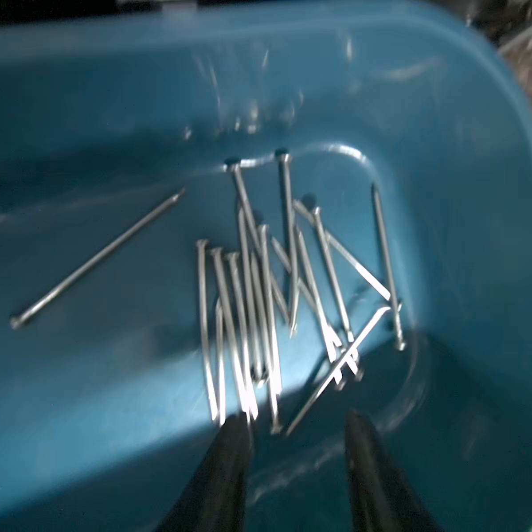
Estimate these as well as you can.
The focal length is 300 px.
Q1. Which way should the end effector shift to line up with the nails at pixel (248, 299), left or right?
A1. left

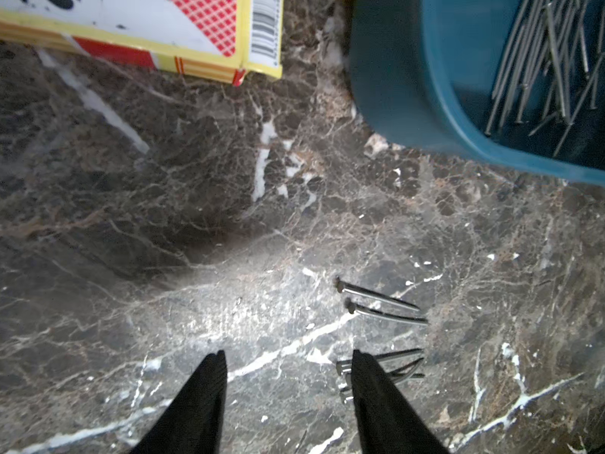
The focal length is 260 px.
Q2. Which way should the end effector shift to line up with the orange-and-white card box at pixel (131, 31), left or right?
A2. left

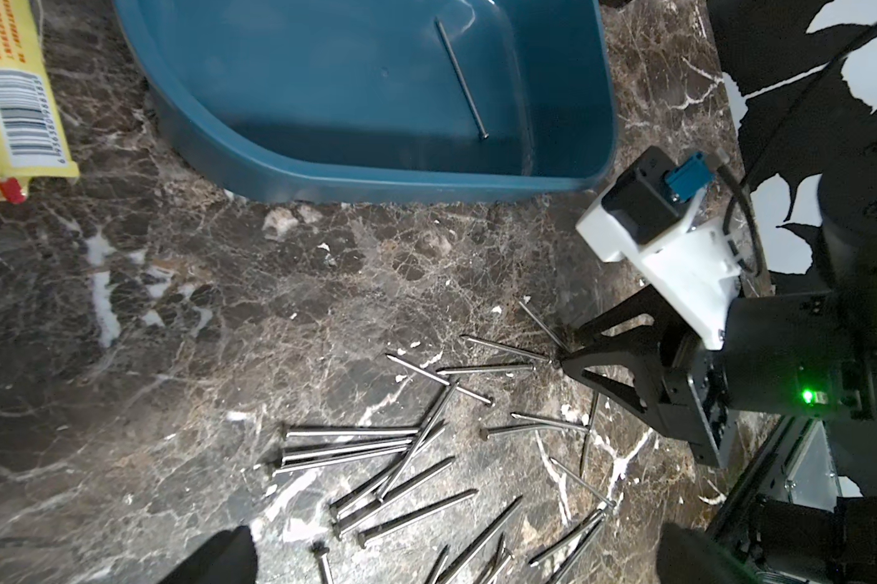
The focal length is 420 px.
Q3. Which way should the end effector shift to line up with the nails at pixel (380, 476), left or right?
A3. left

